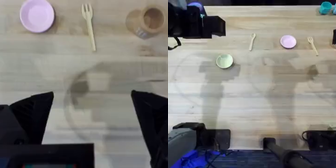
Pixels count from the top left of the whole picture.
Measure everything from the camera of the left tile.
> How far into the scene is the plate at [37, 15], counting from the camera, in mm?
Looks like 404 mm.
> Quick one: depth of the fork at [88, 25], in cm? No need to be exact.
Roughly 40 cm.
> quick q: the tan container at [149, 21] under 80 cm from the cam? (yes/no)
yes
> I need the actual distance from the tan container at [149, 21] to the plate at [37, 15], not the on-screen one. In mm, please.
Roughly 263 mm.
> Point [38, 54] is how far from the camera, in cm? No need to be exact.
Its depth is about 41 cm.
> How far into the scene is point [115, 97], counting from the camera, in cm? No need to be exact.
Roughly 41 cm from the viewpoint.
